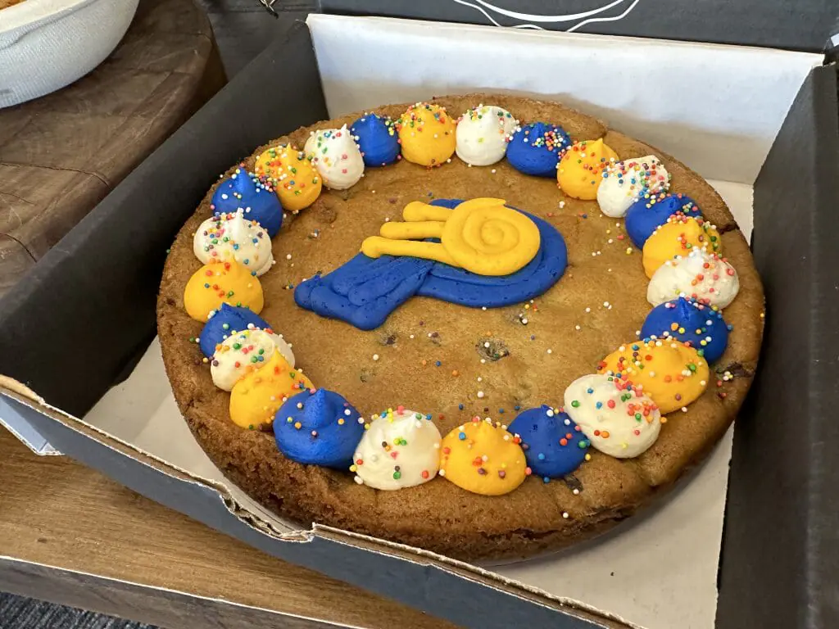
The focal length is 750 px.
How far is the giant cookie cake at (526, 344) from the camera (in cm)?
35.9
